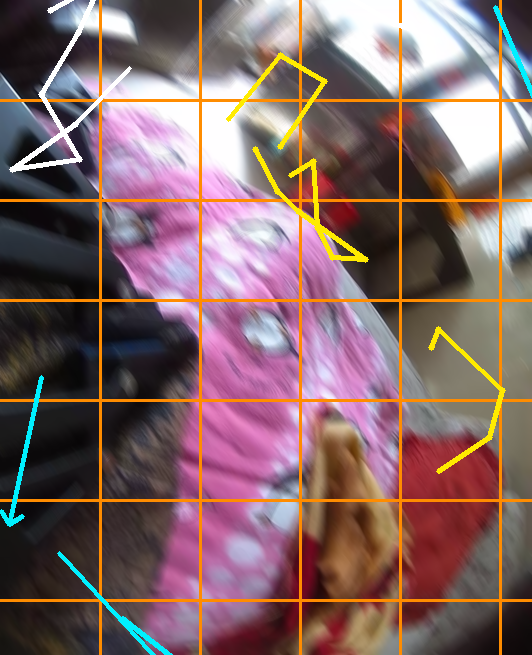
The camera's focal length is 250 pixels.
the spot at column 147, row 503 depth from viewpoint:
3in
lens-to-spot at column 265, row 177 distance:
55in
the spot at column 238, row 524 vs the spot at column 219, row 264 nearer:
the spot at column 238, row 524
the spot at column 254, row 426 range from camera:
5in
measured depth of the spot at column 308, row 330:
8in
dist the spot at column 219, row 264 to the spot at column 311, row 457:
6in
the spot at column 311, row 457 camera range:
6in
